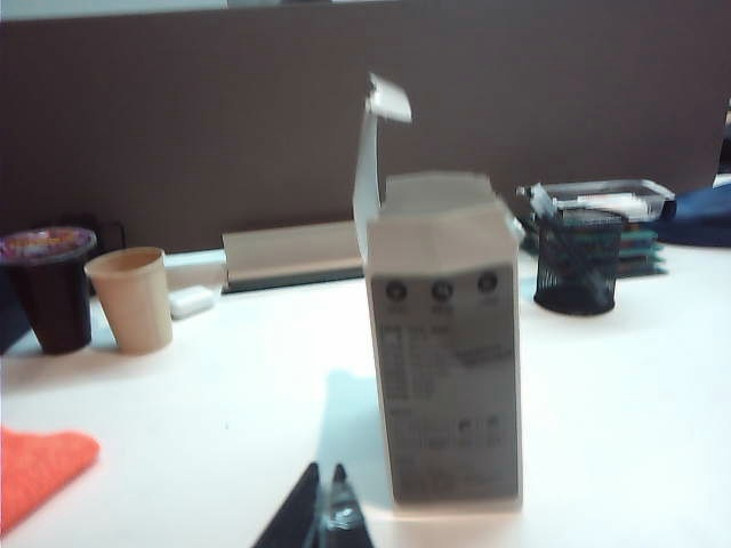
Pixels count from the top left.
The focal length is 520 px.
Input: What's the as-the-crow-flies distance from point 434,77 to the orange cloth at 41,461? Use inches.
Output: About 24.4 inches apart.
Input: Which is the more faraway one, the dark cup at 53,285 or point 434,77?
Output: Probably point 434,77.
Input: depth check: the orange cloth at 41,461 vs the mask box at 452,341, which is farther
Output: The orange cloth, by depth.
